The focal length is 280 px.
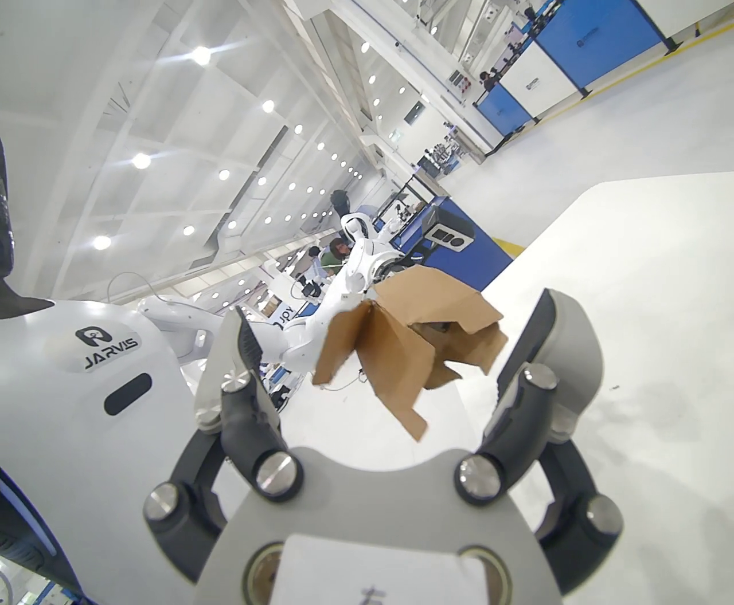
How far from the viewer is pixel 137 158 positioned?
11.278 ft

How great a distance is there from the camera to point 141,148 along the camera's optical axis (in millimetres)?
3396

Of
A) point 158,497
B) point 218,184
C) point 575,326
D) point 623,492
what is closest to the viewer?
point 158,497

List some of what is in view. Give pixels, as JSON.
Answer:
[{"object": "carton", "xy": [412, 337]}]

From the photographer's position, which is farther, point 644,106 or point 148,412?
point 644,106

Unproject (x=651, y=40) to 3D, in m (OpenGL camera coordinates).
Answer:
(2.780, 2.505, -2.413)

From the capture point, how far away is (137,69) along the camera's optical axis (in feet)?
9.083

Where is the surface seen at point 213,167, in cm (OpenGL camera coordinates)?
(-270.2, 210.6, -455.8)

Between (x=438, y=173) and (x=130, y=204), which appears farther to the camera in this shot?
(x=438, y=173)

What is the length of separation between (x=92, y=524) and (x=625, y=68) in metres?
5.080

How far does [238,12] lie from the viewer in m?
3.122

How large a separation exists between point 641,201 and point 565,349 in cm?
68.8

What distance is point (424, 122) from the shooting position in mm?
5722

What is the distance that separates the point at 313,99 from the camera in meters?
5.190

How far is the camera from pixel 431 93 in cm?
447.7

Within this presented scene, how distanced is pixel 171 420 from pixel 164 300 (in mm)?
274

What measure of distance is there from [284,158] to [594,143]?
524.4 centimetres

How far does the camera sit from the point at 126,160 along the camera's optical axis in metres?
3.352
